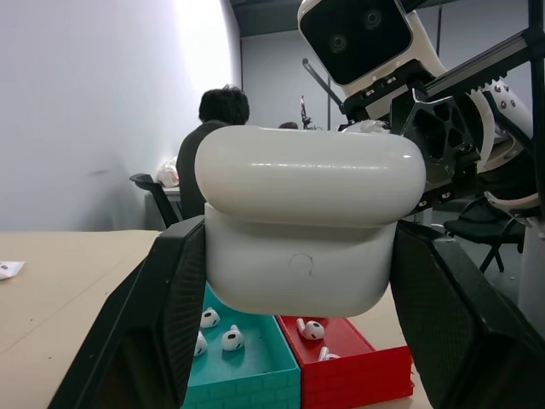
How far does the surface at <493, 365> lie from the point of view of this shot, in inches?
2.4 in from the camera.
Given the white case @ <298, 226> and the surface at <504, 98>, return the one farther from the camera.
The surface at <504, 98> is more distant.
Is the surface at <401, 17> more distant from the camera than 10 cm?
Yes.
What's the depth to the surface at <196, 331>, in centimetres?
The depth is 8.1 cm.
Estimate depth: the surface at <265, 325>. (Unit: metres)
Roughly 0.316 m from the viewpoint.
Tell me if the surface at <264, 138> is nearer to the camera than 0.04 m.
No.
